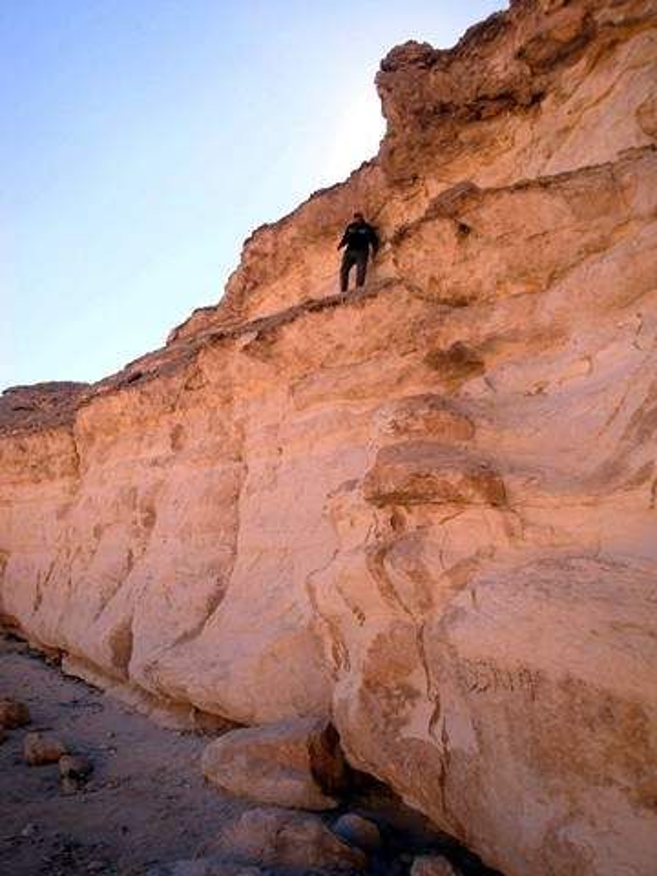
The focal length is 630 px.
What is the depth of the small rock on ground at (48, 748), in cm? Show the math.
Opposite edges: (22, 750), (68, 750)
True size: about 34.8 cm
Size in the image = 68 - 22 = 46 px
Distance = focal length * true size / size in the image = 630 * 34.8 / 46 = 476.6 cm
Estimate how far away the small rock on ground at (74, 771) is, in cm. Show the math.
Opposite edges: (58, 769), (93, 769)
True size: about 25.3 cm
Size in the image = 93 - 58 = 35 px
Distance = focal length * true size / size in the image = 630 * 25.3 / 35 = 455.4 cm
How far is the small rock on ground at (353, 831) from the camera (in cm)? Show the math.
Opposite edges: (334, 821), (381, 843)
True size: about 26.7 cm
Size in the image = sqrt((381 - 334)^2 + (843 - 821)^2) = 52 px
Distance = focal length * true size / size in the image = 630 * 26.7 / 52 = 323.5 cm
